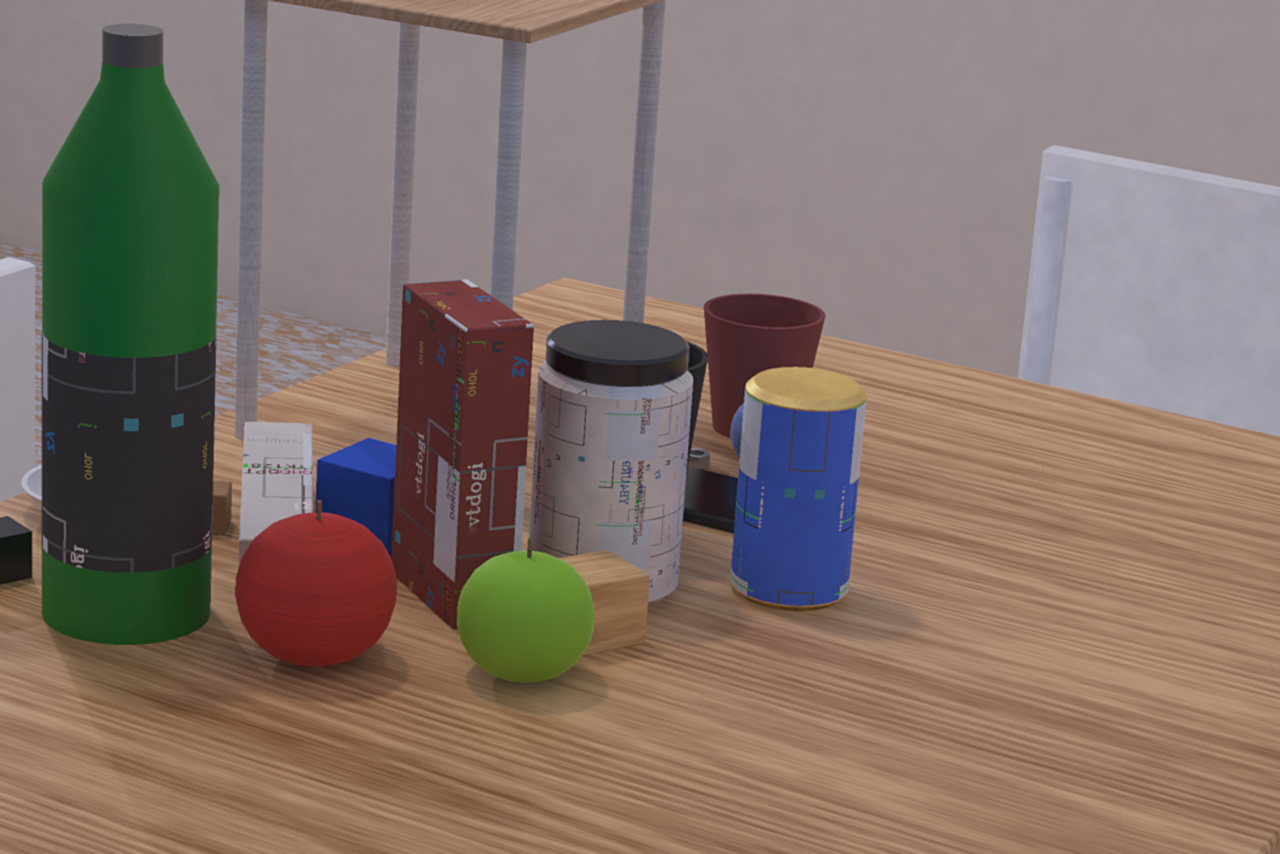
Query: Between the cup at (754, 344) and the bottle at (128, 360), which is further from where the shot was taken?
Result: the cup
Query: For my depth test, please say which of point (51, 400) and point (728, 26) is the farther object.
Result: point (728, 26)
Query: Can you tell how far the jar at (613, 446) is from the camera?
Result: 5.2 feet
